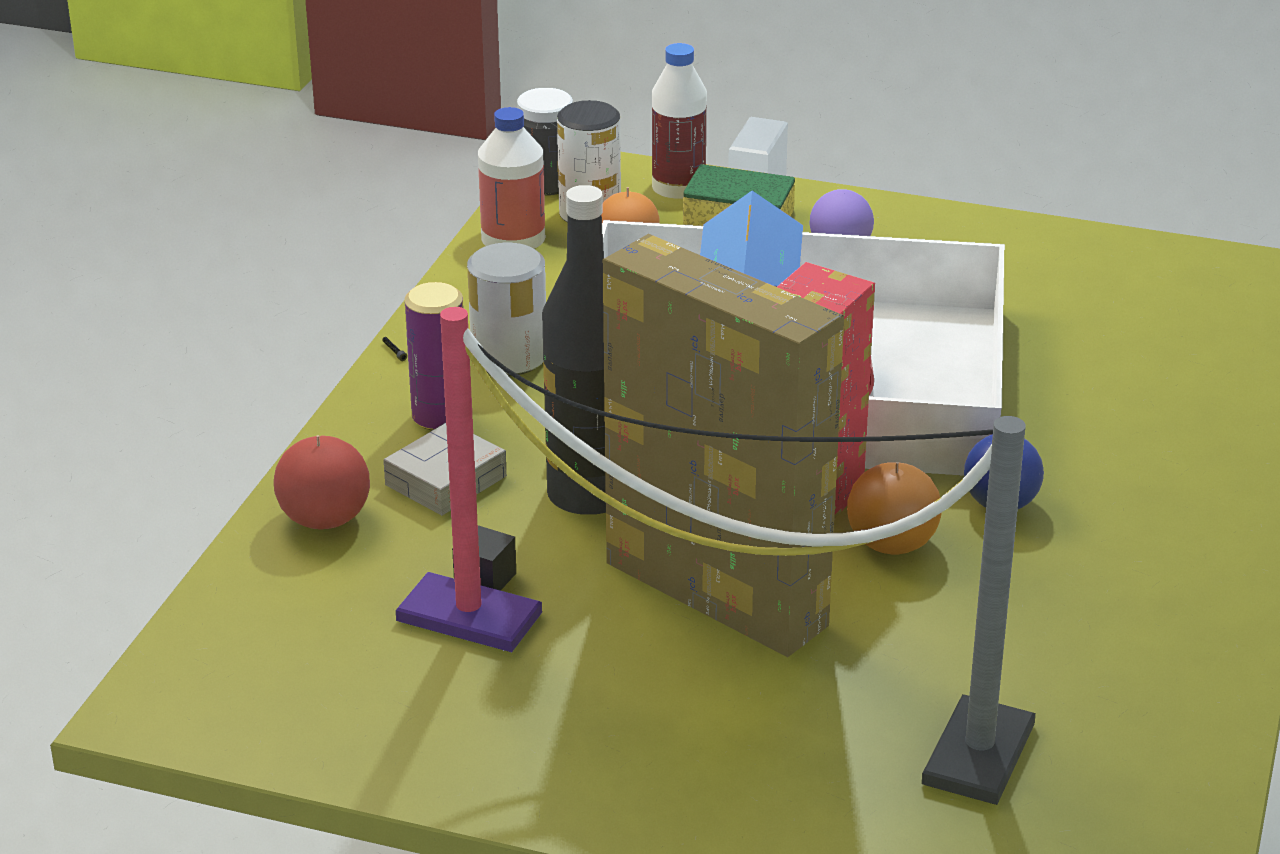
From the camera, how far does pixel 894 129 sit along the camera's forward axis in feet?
15.164

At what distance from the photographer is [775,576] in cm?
201.9

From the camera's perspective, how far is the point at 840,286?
2.130 m

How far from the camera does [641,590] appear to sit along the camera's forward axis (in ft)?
6.986

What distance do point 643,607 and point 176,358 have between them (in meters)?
2.007

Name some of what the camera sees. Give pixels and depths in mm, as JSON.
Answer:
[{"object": "can", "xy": [588, 149], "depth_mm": 2605}]

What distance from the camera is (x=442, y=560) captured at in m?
2.166

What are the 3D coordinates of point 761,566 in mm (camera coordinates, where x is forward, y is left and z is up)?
(2025, -98, -113)

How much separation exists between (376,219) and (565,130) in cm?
177.6

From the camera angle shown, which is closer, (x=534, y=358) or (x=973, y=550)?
(x=973, y=550)

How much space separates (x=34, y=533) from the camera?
140.34 inches

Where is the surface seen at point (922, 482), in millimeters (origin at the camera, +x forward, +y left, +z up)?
(2141, -241, -47)

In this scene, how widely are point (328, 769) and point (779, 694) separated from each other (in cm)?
36.4

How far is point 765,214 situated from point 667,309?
443 mm

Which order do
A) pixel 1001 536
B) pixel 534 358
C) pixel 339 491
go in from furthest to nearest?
pixel 534 358, pixel 339 491, pixel 1001 536

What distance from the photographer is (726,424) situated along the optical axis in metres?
1.980

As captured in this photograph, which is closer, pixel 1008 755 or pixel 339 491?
pixel 1008 755

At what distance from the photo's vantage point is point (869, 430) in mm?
2259
